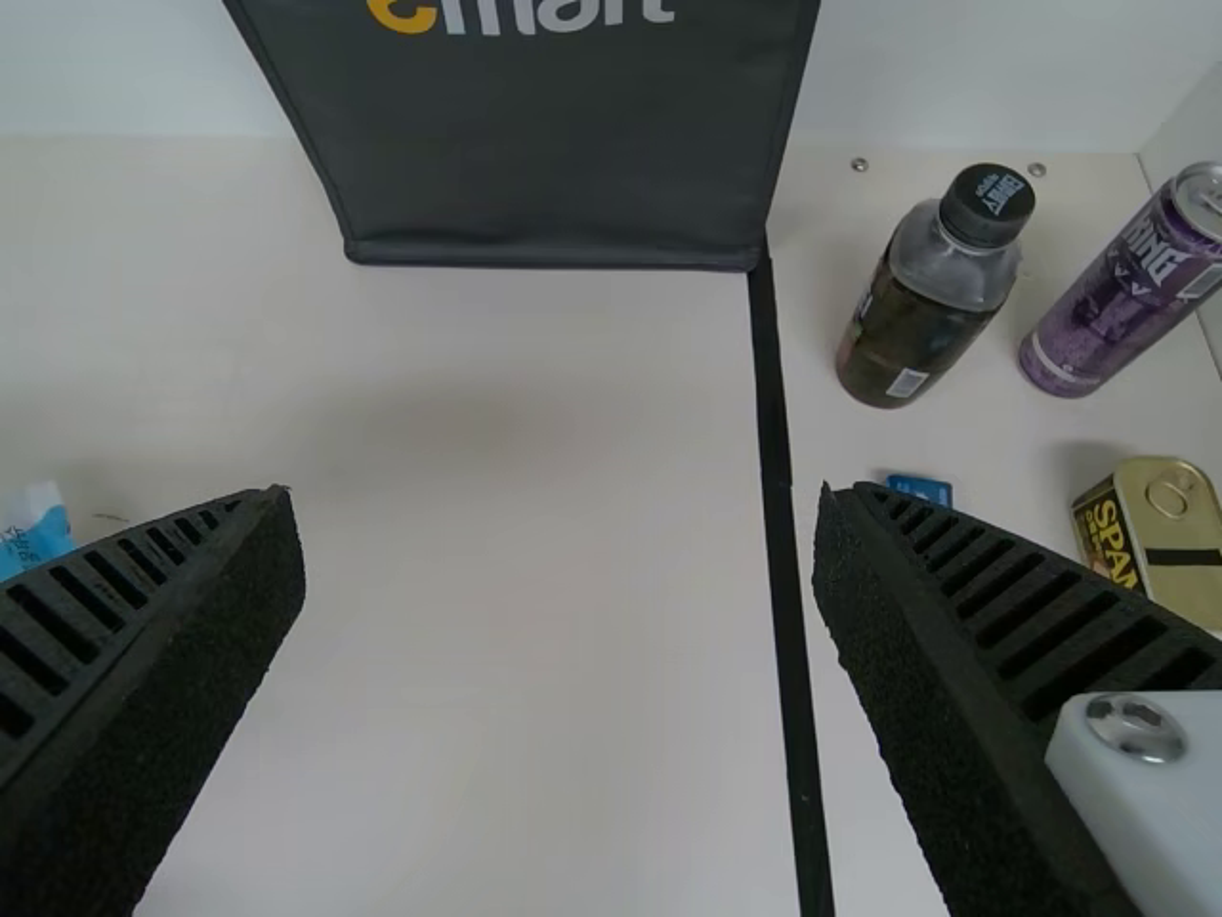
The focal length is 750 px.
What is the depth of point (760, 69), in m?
0.403
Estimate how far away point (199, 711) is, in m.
0.083
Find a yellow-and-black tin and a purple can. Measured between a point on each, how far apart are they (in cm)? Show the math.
Yellow-and-black tin: at (1152, 533), depth ≈ 41.8 cm
Purple can: at (1127, 298), depth ≈ 41.7 cm
Difference across the image ≈ 13.3 cm
Depth difference = 41.8 − 41.7 = 0.1 cm
Total distance = √(difference across the image² + depth difference²) = √(13.3² + 0.1²) = 13.3 cm
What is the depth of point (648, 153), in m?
0.455
